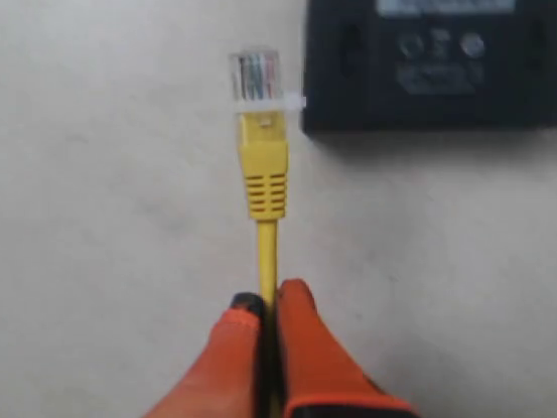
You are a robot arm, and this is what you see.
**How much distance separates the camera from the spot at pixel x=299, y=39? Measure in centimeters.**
about 18.0 centimeters

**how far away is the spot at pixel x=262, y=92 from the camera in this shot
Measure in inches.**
about 4.3 inches

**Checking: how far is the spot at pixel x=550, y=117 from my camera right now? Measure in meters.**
about 0.157 meters

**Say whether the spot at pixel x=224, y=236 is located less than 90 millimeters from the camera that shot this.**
no

